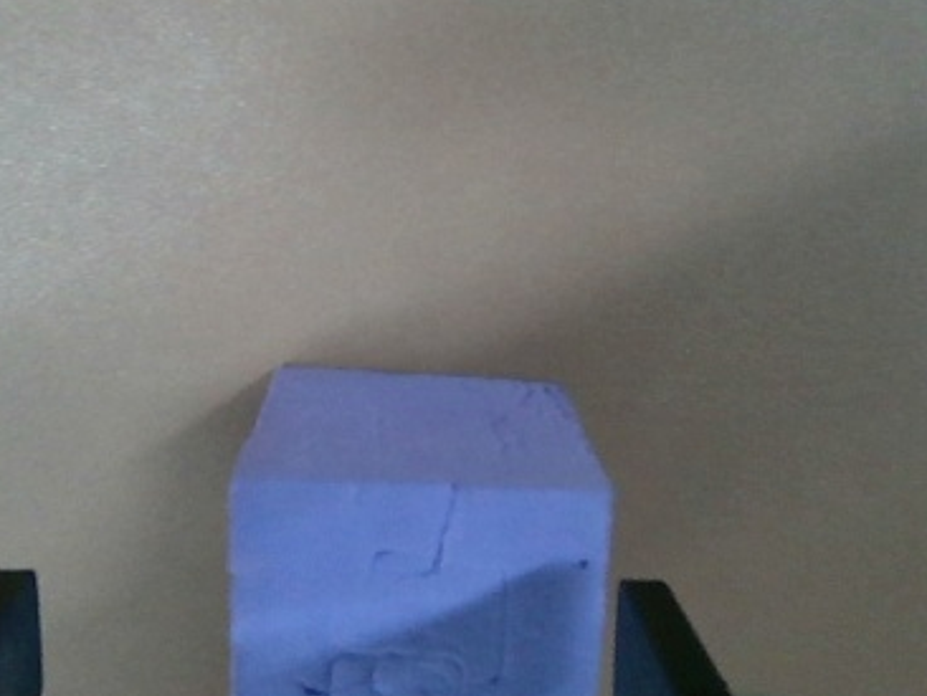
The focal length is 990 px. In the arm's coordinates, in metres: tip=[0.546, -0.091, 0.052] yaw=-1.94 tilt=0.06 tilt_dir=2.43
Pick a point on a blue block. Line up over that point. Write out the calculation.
Blue block: pixel (419, 515)
Going straight down, the gripper lands at: (328, 629)
Offset right in the image ≈ 0.015 m
Offset up in the image ≈ 0.021 m
Image right, in the arm's axes = (cos(yaw), sin(yaw)) = (cos(-1.94), sin(-1.94)) = (-0.361, -0.933)
Image up, in the arm's axes = (-sin(yaw), cos(yaw)) = (0.933, -0.361)
Move = offset right × image right + offset up × image up = 0.015 × (-0.361, -0.933) + 0.021 × (0.933, -0.361) = (0.014, -0.022) m
New position = tip + move = (0.546, -0.091) + (0.014, -0.022) = (0.560, -0.113) m
Length of the move = √(0.014² + (-0.022)²) = 0.026 m
Lined up to begin with (within 0.02 m)? 0.026 ≥ 0.02, so no
